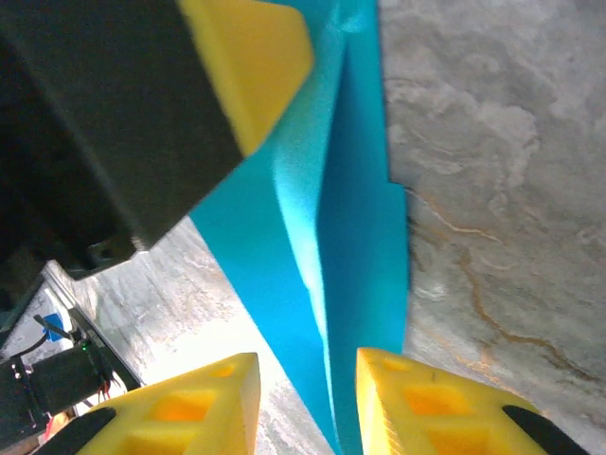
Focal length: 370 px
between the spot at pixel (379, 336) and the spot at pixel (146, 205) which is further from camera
spot at pixel (379, 336)

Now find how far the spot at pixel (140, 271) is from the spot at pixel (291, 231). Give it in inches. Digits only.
7.1

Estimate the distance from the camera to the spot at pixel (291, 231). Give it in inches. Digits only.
5.3

